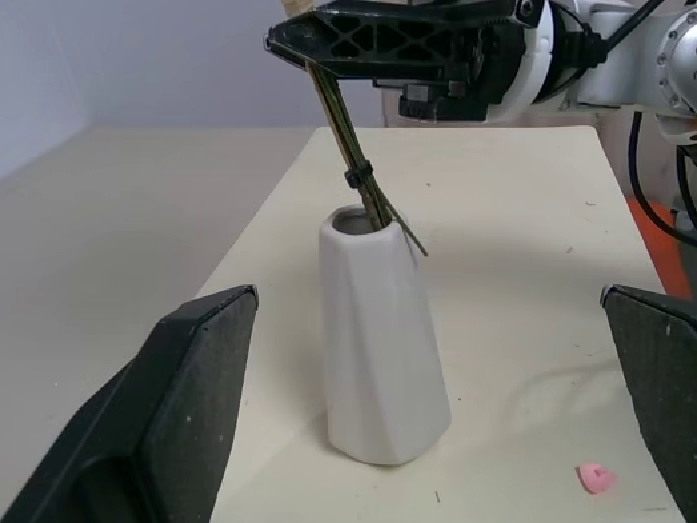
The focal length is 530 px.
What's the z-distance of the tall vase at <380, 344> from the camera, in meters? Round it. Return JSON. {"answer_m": 0.26}
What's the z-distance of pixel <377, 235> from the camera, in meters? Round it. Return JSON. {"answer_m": 0.24}
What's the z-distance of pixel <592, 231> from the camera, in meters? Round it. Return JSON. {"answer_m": 0.48}
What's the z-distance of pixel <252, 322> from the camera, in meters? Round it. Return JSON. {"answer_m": 0.10}
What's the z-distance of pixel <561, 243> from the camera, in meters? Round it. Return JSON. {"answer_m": 0.47}
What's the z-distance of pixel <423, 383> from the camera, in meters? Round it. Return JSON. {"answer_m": 0.29}
